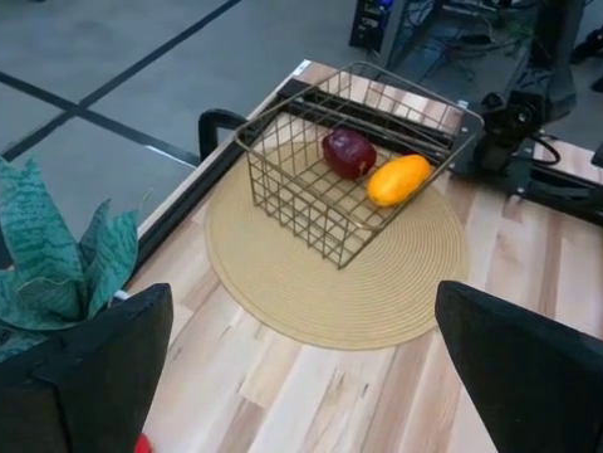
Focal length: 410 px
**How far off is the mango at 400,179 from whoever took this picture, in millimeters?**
The mango at 400,179 sits about 596 millimeters away.

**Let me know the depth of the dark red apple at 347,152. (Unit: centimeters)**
Close to 61.2 centimeters.

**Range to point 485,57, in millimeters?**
Its depth is about 2789 millimeters.

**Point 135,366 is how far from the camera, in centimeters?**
8.1 centimeters.

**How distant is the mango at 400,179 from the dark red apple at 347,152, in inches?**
Around 3.4 inches, point to point.

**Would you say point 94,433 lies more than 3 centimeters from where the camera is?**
yes

